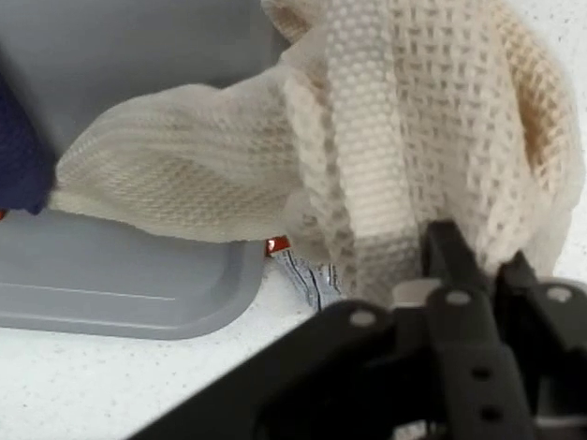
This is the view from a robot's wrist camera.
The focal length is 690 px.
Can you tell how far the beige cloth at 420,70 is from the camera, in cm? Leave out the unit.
15.2
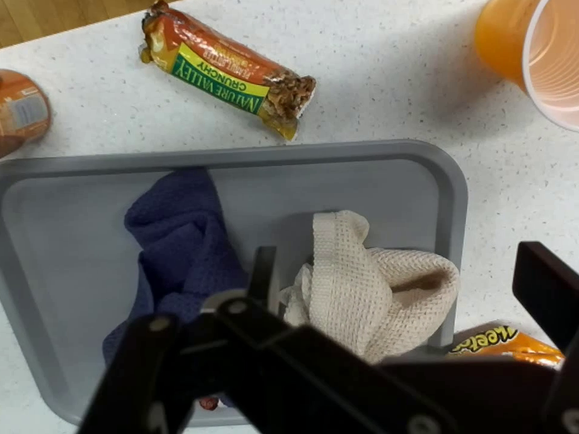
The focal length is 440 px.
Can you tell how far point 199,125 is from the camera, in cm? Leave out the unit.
35.8
